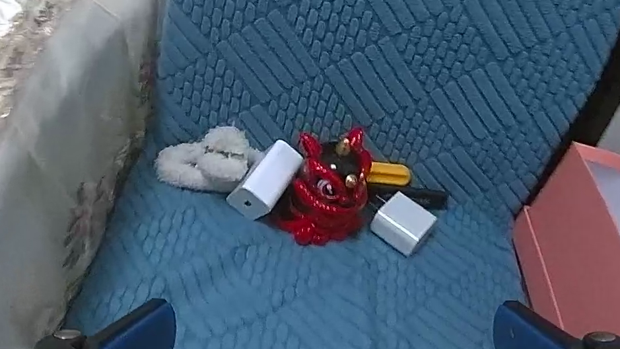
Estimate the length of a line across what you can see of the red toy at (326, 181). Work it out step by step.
Actual size ≈ 8.3 cm
Edges: (312, 244), (336, 141)
Size in pixels = √((336 − 312)² + (244 − 141)²) = 106 px
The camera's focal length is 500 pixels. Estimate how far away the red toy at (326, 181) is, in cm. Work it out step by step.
Depth = focal length × actual size ÷ size in pixels = 500 × 8.3 ÷ 106 = 39.2 cm
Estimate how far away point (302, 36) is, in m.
0.365
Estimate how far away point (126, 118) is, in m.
0.365
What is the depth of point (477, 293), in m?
0.398
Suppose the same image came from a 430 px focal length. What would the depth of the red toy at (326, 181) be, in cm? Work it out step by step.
Depth = focal length × actual size ÷ size in pixels = 430 × 8.3 ÷ 106 = 33.7 cm
